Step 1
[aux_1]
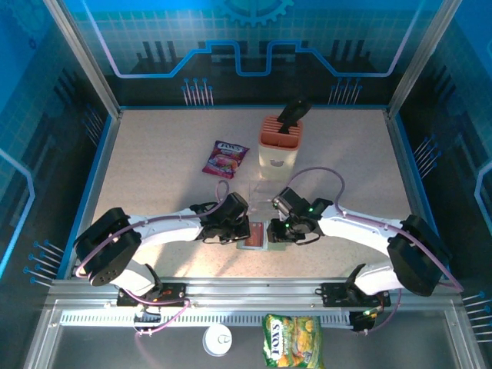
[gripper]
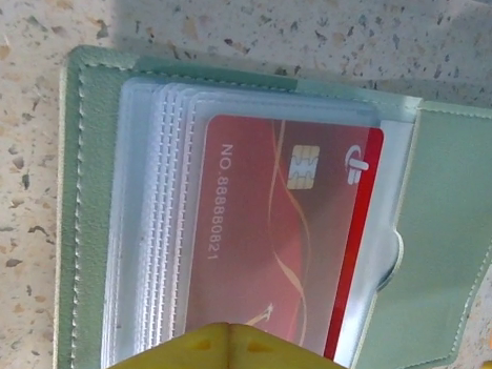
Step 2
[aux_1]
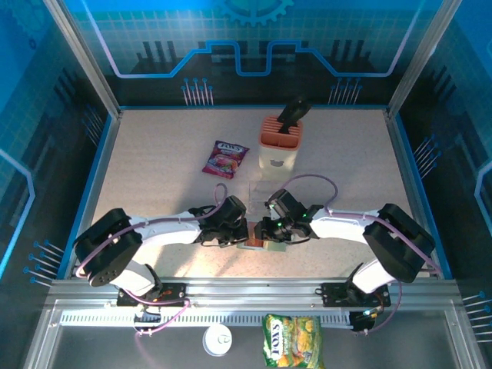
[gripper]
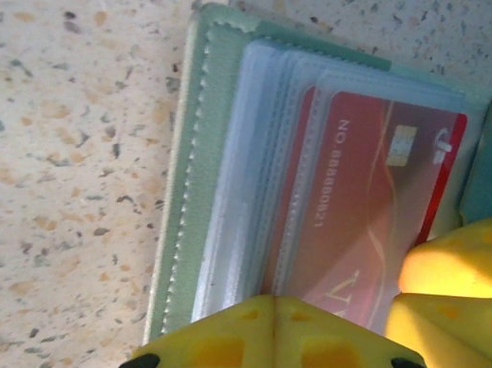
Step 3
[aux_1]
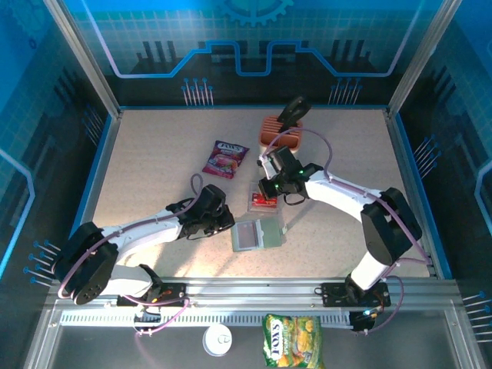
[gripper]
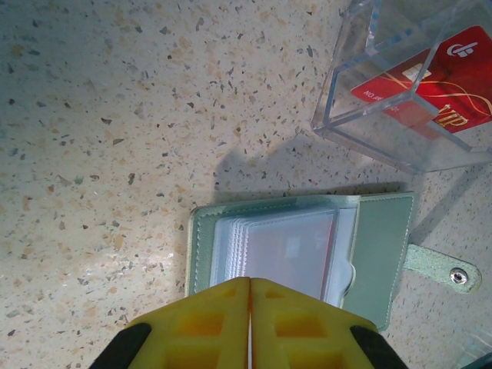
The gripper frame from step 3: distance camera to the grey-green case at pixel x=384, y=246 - 0.192 meters
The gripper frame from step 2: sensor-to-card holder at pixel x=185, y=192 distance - 0.085 meters
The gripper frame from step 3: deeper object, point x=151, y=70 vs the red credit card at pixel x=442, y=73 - the red credit card at pixel x=442, y=73
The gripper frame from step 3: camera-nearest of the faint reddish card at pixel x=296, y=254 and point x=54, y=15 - point x=54, y=15
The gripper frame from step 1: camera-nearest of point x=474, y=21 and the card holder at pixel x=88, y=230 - the card holder at pixel x=88, y=230
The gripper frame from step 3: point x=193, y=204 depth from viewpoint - 0.125 meters
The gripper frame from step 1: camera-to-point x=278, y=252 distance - 0.106 meters
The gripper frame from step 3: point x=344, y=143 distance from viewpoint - 0.163 meters
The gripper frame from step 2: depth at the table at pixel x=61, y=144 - 0.074 meters
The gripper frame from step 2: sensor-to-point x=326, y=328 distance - 0.073 meters
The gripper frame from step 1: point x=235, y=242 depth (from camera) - 0.099 meters
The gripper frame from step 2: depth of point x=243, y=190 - 0.085 meters
